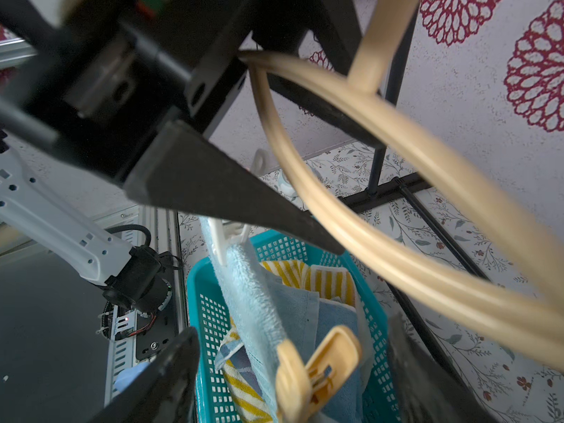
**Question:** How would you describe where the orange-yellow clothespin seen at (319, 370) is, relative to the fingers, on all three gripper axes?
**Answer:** right 9 mm; down 5 mm; back 8 mm

